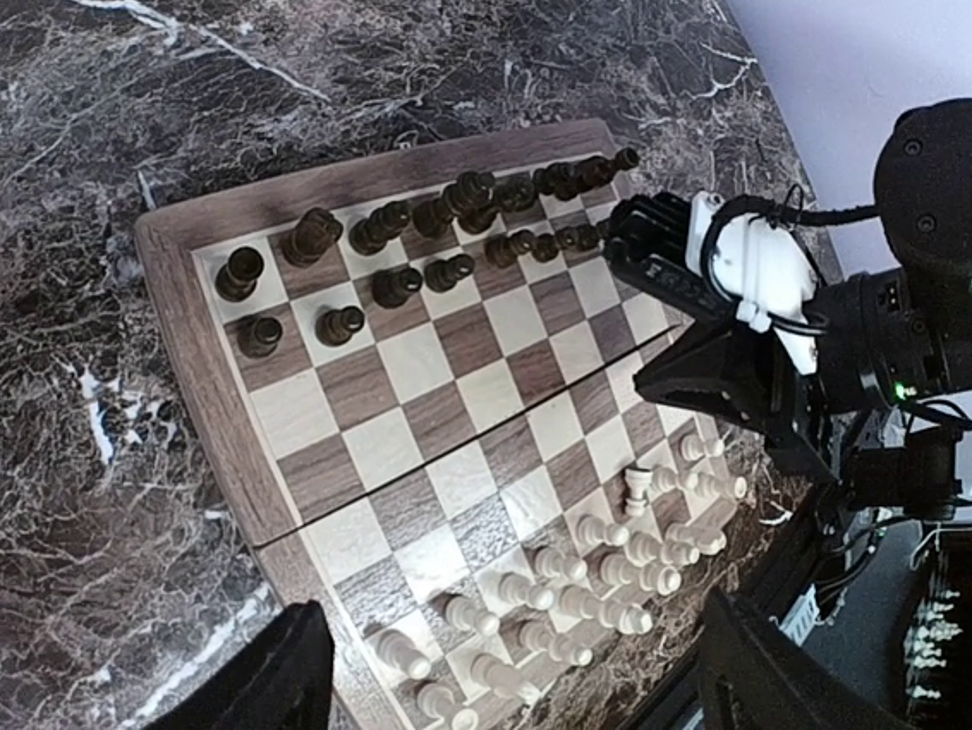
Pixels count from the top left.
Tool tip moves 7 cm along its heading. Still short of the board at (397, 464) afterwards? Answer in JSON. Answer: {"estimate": true}
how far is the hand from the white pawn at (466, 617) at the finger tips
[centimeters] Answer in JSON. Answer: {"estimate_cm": 17.1}
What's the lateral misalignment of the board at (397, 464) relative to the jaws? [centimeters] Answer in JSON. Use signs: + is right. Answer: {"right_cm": -4.9}
